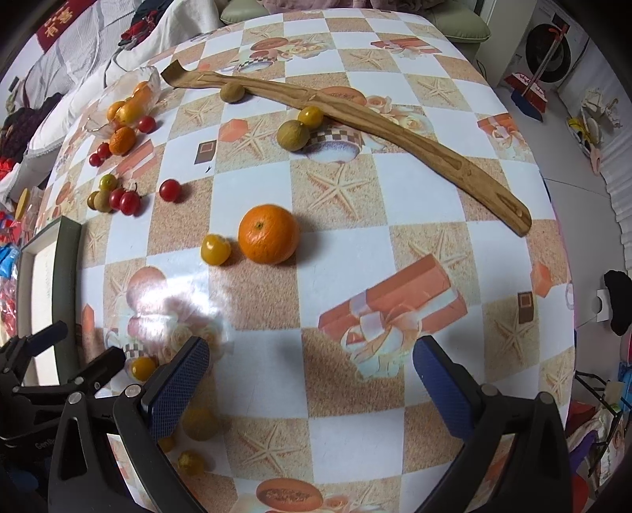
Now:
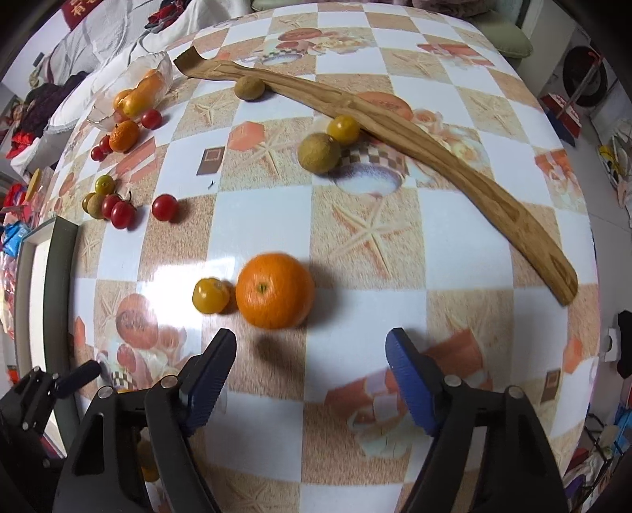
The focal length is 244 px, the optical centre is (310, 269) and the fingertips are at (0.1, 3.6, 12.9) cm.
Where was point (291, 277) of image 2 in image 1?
[281, 217]
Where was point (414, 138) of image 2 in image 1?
[367, 117]
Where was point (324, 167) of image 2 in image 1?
[297, 145]
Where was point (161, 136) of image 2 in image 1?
[157, 138]
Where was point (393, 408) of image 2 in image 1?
[378, 326]
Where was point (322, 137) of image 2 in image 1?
[294, 122]
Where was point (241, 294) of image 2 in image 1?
[243, 234]
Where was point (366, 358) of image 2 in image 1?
[348, 284]
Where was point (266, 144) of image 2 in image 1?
[250, 134]
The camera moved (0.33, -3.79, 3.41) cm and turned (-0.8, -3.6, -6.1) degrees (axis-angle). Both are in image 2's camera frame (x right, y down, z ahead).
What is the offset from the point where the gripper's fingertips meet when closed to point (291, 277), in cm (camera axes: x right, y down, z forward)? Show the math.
In image 1: (281, 217)
Lens distortion: small
With the camera's turn undone = (281, 217) rotated by (0.8, 3.6, 6.1) degrees = (302, 212)
Shift in y = 212 − 277 = -65 px
Pixels from centre = 212 − 269 = -57 px
Depth = (focal length × move down − pixels from centre × move ahead) ÷ shift = (244 × (-3.79) − (-57) × 3.41) ÷ (-65) = (-924.76 − (-194.37)) ÷ (-65) = -730.39 ÷ (-65) = 11.2 cm
Right of the camera = (x − centre x) × depth ÷ focal length = (291 − 310) × 11.2 ÷ 244 = -0.9 cm
Down from the camera = (y − centre y) × depth ÷ focal length = (277 − 269) × 11.2 ÷ 244 = 0.4 cm
From the fingertips = (right, down, depth) − fingertips = (-0.9, 0.4, 11.2) − (0.1, 3.6, 12.9) = (-1.0, -3.2, -1.7) cm
Between the fingers? no
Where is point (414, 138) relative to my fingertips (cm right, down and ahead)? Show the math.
In image 1: (367, 117)
Lens distortion: too large to triangulate
Estimated depth ≈ 13.2 cm
Right of the camera ≈ 6.9 cm
Down from the camera ≈ -8.6 cm
From the fingertips = (right, down, depth) − fingertips = (6.9, -8.6, 13.2) − (0.1, 3.6, 12.9) = (6.8, -12.2, 0.3) cm
Between the fingers? no
